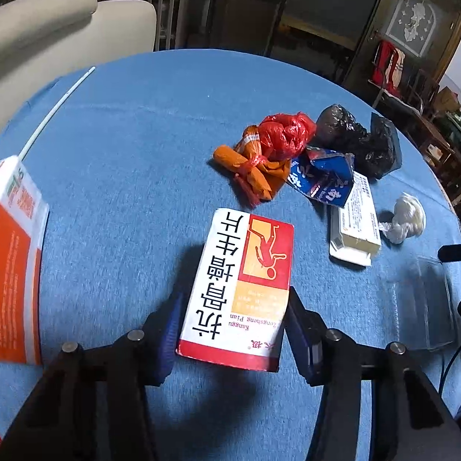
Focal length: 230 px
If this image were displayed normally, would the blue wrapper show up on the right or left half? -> Right
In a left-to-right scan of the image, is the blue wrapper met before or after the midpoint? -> After
